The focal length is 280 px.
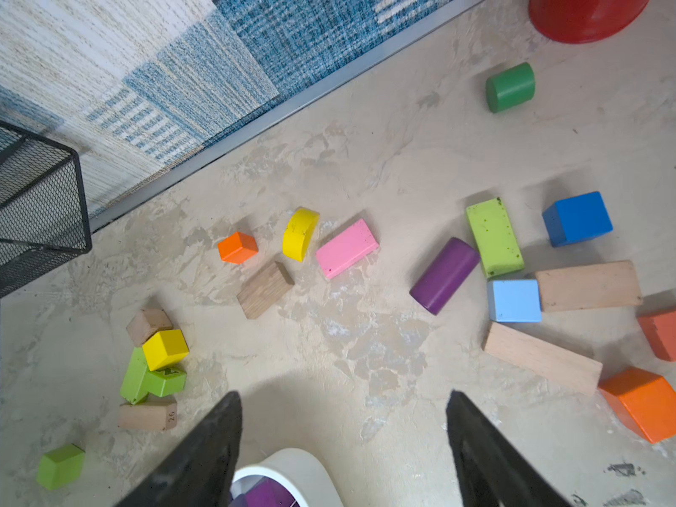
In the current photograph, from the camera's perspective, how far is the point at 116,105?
328 mm

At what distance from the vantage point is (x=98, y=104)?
1.054 ft

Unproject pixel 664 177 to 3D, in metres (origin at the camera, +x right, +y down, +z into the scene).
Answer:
(0.256, -0.056, 0.216)

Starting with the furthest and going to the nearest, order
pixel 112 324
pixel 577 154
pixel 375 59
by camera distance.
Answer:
pixel 112 324 → pixel 375 59 → pixel 577 154

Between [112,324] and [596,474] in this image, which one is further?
[112,324]

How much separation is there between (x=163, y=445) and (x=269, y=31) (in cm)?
44.9

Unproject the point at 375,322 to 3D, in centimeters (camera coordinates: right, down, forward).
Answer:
(3.7, 6.2, 27.6)

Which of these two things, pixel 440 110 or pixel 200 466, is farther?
pixel 440 110

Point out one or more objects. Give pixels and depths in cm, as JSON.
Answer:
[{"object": "red cup", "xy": [586, 18], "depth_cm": 23.4}, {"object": "storage bin", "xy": [295, 461], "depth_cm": 25.4}]

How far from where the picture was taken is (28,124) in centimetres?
32.1

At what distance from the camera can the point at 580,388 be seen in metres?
0.20

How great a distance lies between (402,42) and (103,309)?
0.51 metres

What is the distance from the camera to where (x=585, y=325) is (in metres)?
0.22

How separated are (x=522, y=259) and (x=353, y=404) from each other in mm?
191

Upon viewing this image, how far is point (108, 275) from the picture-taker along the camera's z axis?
1.362ft

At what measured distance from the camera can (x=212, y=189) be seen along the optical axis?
1.224 feet

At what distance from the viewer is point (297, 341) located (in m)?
0.30

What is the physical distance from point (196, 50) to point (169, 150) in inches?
5.80
